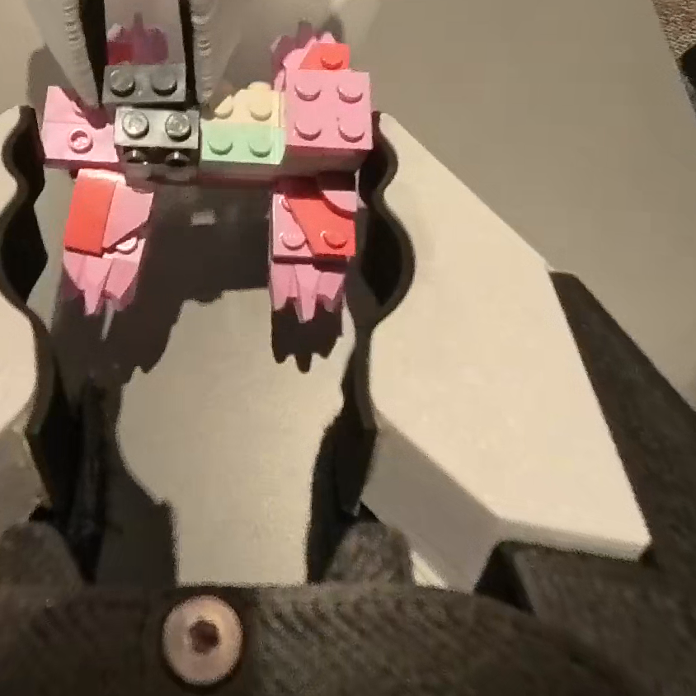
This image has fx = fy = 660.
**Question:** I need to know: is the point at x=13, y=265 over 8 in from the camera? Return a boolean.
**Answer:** false

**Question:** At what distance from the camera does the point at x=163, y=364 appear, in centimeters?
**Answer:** Close to 16.8 cm.

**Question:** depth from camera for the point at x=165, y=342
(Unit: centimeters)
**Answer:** Somewhere near 17.0 cm.

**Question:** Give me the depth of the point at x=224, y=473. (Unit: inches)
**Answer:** Its depth is about 6.4 in.

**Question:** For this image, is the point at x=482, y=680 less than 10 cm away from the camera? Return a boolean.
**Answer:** true

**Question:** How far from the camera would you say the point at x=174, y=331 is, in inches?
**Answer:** I'd say 6.7 in.

